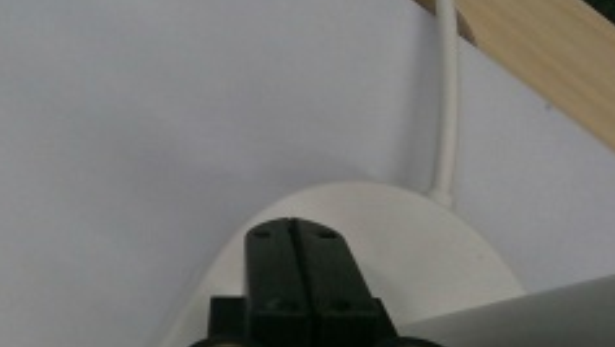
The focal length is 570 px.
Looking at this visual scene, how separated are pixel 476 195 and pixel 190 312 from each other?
0.127m

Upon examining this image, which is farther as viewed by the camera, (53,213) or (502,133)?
(502,133)

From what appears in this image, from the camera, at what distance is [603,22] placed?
12.17 inches

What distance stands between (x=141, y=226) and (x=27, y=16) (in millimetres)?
75

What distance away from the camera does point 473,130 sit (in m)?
0.220

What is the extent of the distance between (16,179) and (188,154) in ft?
0.165

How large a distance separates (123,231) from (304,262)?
80 mm

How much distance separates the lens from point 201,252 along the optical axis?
161 millimetres

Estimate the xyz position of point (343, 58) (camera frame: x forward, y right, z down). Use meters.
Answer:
(0.210, 0.012, -0.041)

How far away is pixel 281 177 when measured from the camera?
18.1cm

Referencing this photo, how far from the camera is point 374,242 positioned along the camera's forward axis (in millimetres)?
153

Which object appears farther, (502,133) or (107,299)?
(502,133)

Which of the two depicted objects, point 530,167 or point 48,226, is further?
point 530,167

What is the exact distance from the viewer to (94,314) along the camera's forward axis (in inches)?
5.61

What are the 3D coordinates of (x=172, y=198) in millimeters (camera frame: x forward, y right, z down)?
(164, -40, 7)

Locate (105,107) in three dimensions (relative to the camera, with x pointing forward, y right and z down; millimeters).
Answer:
(166, -61, -20)

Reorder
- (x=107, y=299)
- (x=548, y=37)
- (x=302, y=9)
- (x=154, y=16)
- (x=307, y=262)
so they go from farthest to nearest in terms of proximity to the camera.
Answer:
1. (x=548, y=37)
2. (x=302, y=9)
3. (x=154, y=16)
4. (x=107, y=299)
5. (x=307, y=262)

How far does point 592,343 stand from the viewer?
0.084 m

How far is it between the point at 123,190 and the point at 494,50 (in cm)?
18.8

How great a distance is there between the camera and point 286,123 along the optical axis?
19.0 centimetres

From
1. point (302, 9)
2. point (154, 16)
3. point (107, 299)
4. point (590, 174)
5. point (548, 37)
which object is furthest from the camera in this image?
point (548, 37)

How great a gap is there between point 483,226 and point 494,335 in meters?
0.130

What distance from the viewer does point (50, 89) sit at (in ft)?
0.531
